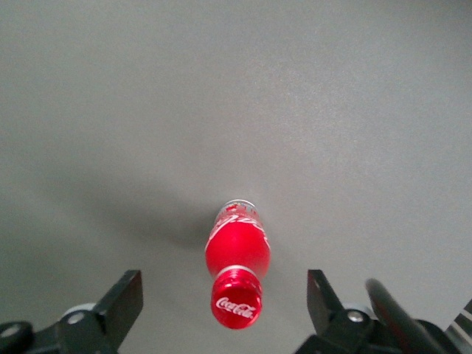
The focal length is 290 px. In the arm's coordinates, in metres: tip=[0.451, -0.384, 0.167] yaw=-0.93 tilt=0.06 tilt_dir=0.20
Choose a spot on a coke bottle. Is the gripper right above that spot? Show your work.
Coke bottle: pixel (231, 276)
Where the gripper would land: (221, 275)
Error right in the picture ~ 0.007 m
Error up in the picture ~ 0.007 m
Picture right, in the arm's axes = (cos(yaw), sin(yaw)) = (cos(-0.93), sin(-0.93)) = (0.598, -0.802)
Picture up, in the arm's axes = (-sin(yaw), cos(yaw)) = (0.802, 0.598)
Move = error right * picture right + error up * picture up = 0.007 * (0.598, -0.802) + 0.007 * (0.802, 0.598) = (0.010, -0.001) m
New position = tip + move = (0.451, -0.384) + (0.010, -0.001) = (0.461, -0.385) m
Distance to move = sqrt(0.010**2 + (-0.001)**2) = 0.010 m
Lined up (within 0.02 m)? 0.010 < 0.02, so yes
